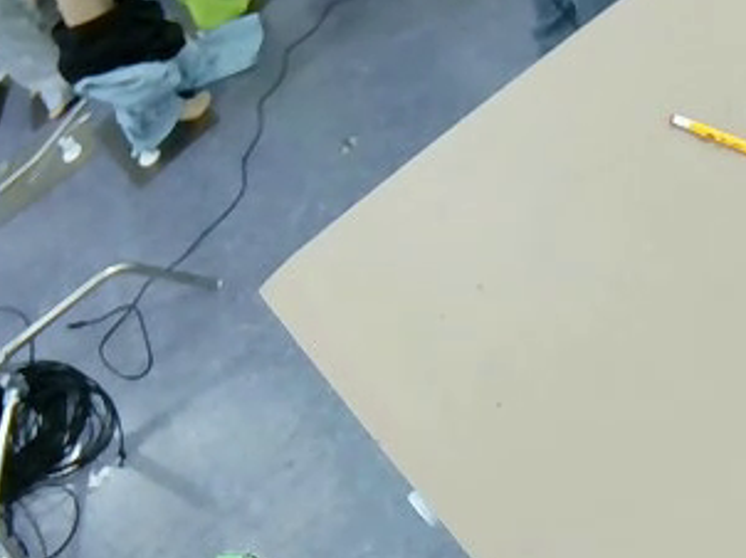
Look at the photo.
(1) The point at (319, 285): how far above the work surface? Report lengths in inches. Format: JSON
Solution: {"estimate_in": 0.0}
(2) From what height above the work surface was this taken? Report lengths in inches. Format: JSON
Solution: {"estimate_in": 19.7}
